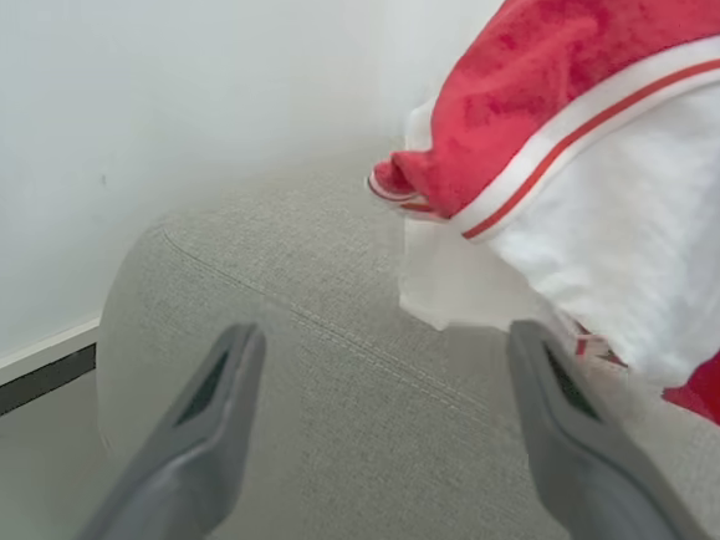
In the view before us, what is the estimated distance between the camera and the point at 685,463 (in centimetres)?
32.8

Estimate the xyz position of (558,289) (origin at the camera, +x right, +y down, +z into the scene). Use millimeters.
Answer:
(76, 7, 231)

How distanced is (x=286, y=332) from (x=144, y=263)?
0.139 m

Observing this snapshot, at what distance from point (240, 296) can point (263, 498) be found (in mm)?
142

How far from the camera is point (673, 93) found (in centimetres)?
21.7

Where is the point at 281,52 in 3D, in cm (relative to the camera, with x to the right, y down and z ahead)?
(-10.6, -29.7, 84.1)

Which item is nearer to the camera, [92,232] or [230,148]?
[92,232]

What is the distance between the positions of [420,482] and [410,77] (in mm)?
952

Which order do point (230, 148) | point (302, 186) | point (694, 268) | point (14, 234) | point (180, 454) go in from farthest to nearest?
point (230, 148)
point (14, 234)
point (302, 186)
point (694, 268)
point (180, 454)

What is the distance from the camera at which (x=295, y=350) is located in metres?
0.396

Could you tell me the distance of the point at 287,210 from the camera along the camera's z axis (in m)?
0.480

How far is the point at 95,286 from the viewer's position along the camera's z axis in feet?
2.399

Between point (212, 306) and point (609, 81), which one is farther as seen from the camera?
point (212, 306)

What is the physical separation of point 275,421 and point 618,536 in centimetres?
34.8

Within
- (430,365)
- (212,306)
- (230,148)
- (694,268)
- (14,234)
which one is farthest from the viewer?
(230,148)

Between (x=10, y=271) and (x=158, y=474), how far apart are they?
0.651m

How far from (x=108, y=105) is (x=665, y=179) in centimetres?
59.0

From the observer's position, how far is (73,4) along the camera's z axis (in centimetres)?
57.4

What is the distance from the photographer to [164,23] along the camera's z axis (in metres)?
0.666

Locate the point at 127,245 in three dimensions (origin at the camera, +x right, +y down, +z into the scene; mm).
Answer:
(-285, -30, 752)

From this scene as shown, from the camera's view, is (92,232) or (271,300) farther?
(92,232)

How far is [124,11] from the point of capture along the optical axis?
62.2cm

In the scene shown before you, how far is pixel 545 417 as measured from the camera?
85 millimetres
